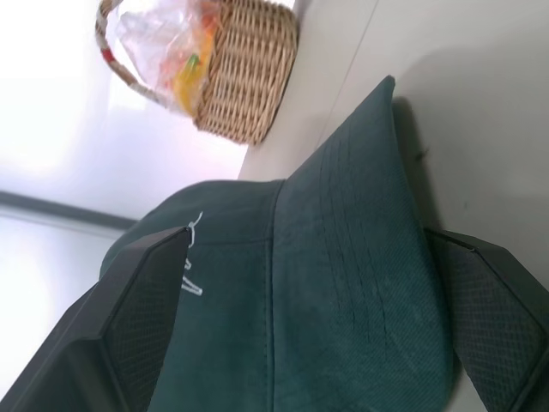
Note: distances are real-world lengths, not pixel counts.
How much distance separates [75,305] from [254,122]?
15.76 inches

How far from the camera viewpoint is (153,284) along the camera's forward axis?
0.251 feet

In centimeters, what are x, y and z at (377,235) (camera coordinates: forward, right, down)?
(9.9, 3.0, 0.8)

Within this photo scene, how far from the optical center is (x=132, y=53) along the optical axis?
0.43m

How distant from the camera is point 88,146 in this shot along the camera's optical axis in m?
0.67

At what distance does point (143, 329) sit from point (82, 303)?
13 millimetres

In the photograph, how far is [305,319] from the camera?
0.12m

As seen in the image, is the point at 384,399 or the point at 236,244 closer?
the point at 384,399

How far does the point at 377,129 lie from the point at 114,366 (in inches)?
3.85

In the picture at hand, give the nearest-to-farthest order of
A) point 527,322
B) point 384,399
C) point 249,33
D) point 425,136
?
point 527,322, point 384,399, point 425,136, point 249,33

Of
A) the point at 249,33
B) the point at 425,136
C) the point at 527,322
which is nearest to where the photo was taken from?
the point at 527,322

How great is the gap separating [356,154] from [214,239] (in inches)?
3.15

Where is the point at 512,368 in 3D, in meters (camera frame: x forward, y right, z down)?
(0.065, 0.047, 0.031)

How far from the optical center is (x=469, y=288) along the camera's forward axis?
0.252 feet

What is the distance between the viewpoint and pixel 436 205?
12.2 centimetres

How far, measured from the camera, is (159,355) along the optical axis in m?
0.08

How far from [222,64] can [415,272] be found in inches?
14.58

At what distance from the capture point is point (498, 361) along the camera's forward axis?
0.07 metres

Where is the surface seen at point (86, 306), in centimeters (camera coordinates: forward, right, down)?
(6.3, -3.5, 1.9)

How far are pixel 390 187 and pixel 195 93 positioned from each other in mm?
369

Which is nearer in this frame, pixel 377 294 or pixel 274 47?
pixel 377 294

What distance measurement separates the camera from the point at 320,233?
0.401 feet

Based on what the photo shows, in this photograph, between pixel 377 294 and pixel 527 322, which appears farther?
pixel 377 294
